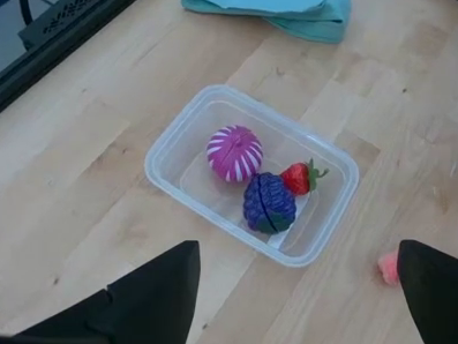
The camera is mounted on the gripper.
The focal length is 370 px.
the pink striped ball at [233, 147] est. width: 5cm
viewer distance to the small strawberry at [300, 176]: 36cm
